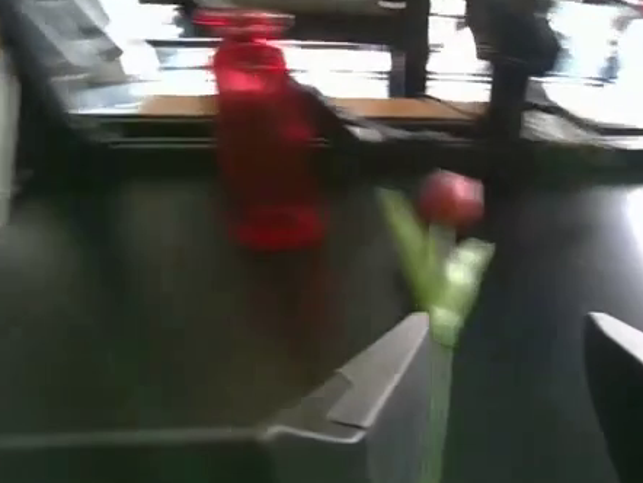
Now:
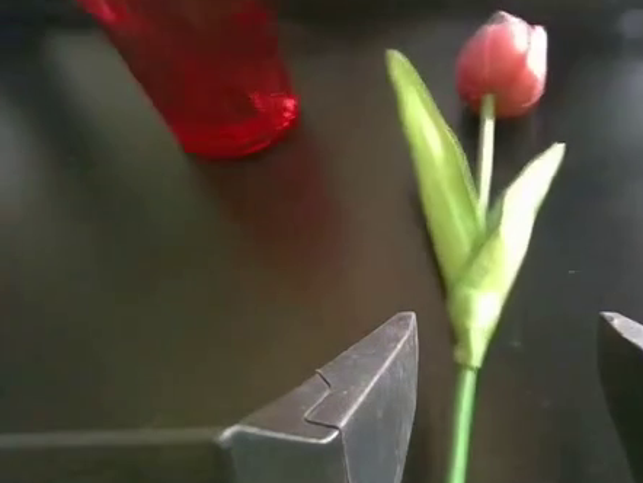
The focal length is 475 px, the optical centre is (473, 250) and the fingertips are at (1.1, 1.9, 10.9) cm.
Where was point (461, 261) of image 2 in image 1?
[436, 293]
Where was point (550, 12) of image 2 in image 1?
[485, 172]
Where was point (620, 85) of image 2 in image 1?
[529, 208]
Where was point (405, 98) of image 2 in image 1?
[391, 211]
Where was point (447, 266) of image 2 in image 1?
[422, 297]
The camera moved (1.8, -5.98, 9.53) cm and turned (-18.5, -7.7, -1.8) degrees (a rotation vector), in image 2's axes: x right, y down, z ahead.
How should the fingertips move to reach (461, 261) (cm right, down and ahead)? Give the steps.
Same point in image 1: (436, 293)
Lens distortion: small
With the camera's turn undone = (436, 293) rotated by (18.5, 7.7, 1.8) degrees = (501, 137)
Disparity in y = 137 - 261 = -124 px
Pixels from centre = 137 - 250 = -113 px
Depth = (focal length * move down - pixels from centre * move ahead) / disparity = (475 * (-5.98) - (-113) * 9.53) / (-124) = (-2840.5 - (-1076.89)) / (-124) = -1763.61 / (-124) = 14.2 cm
Right of the camera = (x - centre x) * depth / focal length = (461 - 473) * 14.2 / 475 = -0.4 cm
Down from the camera = (y - centre y) * depth / focal length = (261 - 250) * 14.2 / 475 = 0.3 cm
Offset = (right, down, depth) - fingertips = (-0.4, 0.3, 14.2) - (1.1, 1.9, 10.9) = (-1.5, -1.6, 3.3) cm
If I closed now, would that point be between the fingertips? no
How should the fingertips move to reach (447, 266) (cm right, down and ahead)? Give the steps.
Same point in image 1: (422, 297)
Lens distortion: small
With the camera's turn undone = (422, 297) rotated by (18.5, 7.7, 1.8) degrees = (487, 141)
Disparity in y = 141 - 266 = -125 px
Pixels from centre = 141 - 250 = -109 px
Depth = (focal length * move down - pixels from centre * move ahead) / disparity = (475 * (-5.98) - (-109) * 9.53) / (-125) = (-2840.5 - (-1038.77)) / (-125) = -1801.73 / (-125) = 14.4 cm
Right of the camera = (x - centre x) * depth / focal length = (447 - 473) * 14.4 / 475 = -0.8 cm
Down from the camera = (y - centre y) * depth / focal length = (266 - 250) * 14.4 / 475 = 0.5 cm
Offset = (right, down, depth) - fingertips = (-0.8, 0.5, 14.4) - (1.1, 1.9, 10.9) = (-1.9, -1.4, 3.5) cm
If I closed now, would that point be between the fingertips? no
